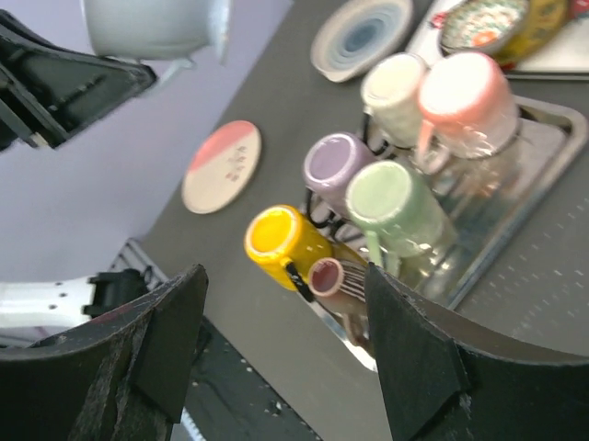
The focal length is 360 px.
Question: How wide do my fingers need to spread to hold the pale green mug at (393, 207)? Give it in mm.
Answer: 81 mm.

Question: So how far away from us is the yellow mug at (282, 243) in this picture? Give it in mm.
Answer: 423 mm.

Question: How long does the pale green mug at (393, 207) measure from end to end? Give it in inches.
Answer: 4.6 in.

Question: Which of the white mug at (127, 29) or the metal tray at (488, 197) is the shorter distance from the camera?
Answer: The white mug.

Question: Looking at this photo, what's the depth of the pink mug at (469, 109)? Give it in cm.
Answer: 35.2 cm.

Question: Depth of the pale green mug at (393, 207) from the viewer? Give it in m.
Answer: 0.358 m.

